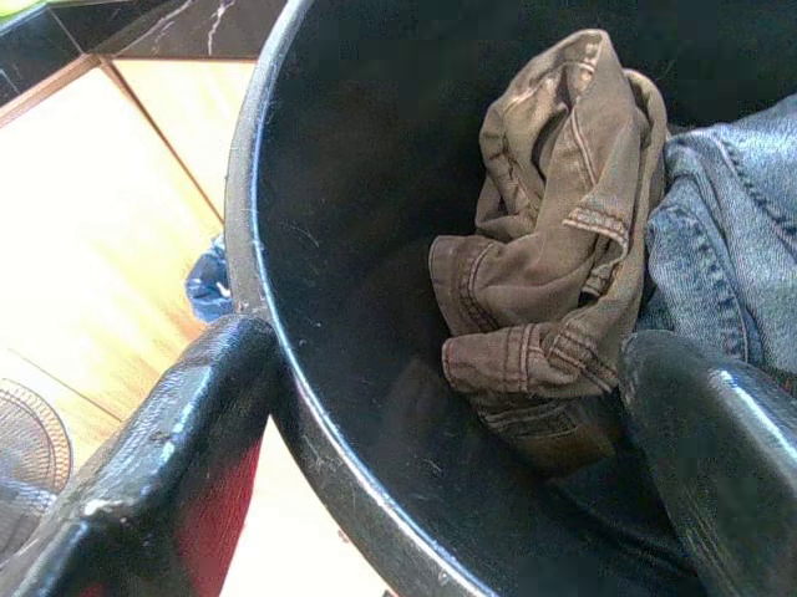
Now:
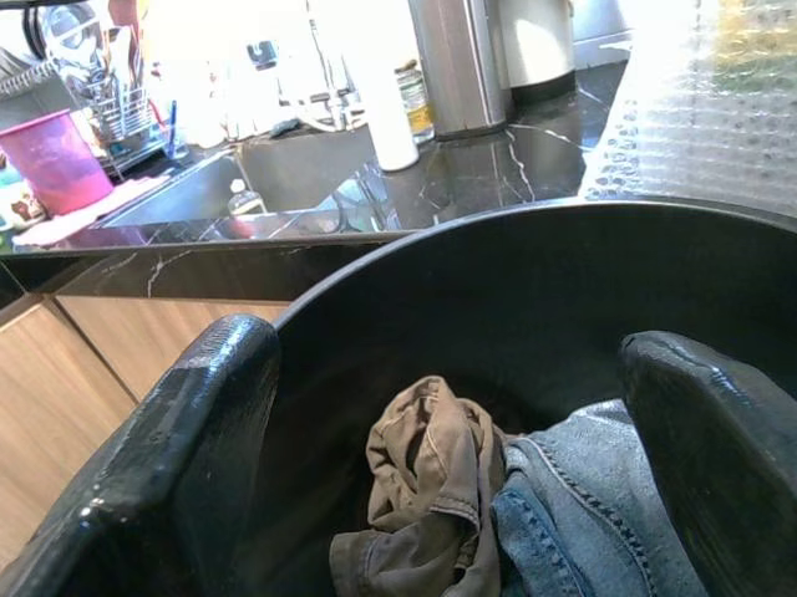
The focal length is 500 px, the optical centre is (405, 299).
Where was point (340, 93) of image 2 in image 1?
out of view
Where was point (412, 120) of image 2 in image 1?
out of view
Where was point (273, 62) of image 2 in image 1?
out of view
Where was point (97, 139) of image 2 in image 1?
out of view
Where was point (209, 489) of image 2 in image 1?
on the gripper
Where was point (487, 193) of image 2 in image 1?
out of view
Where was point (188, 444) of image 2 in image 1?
on the gripper
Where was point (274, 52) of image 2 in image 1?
out of view
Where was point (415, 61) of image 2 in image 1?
out of view
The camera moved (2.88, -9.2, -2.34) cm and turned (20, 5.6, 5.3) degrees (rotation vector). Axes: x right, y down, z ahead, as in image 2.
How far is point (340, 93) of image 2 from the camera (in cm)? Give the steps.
In image 1: out of view, so can't triangulate
Estimated depth: about 97.4 cm
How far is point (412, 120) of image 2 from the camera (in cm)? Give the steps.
In image 1: out of view, so can't triangulate
Estimated depth: about 72.9 cm
